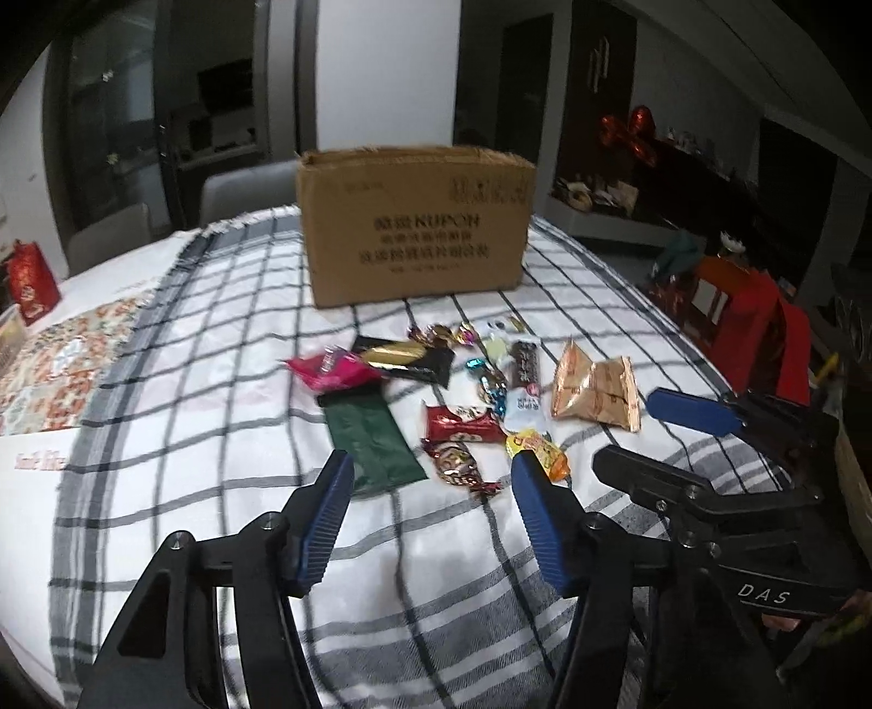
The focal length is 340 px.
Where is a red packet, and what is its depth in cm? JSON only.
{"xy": [463, 428], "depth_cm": 21.8}
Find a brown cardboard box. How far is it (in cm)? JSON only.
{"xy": [413, 229], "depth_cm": 29.7}
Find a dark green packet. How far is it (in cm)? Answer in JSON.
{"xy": [373, 439], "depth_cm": 21.6}
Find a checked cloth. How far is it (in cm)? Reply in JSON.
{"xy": [217, 338], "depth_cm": 29.9}
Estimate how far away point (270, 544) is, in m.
0.067
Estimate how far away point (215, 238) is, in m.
0.529
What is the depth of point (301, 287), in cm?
37.1
